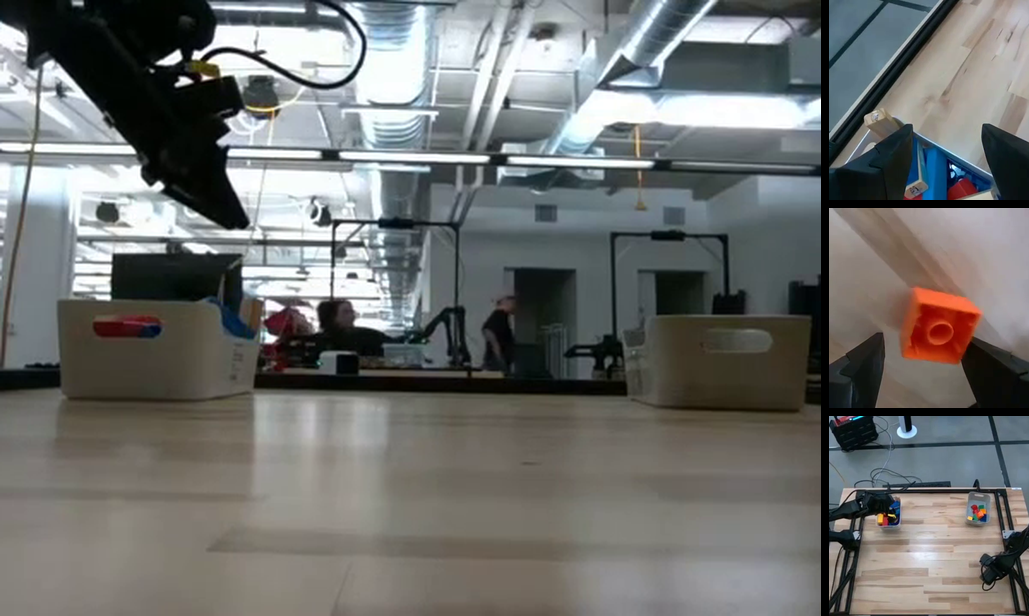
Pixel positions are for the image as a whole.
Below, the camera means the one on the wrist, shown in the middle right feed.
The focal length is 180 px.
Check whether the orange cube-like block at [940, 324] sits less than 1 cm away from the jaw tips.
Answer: No
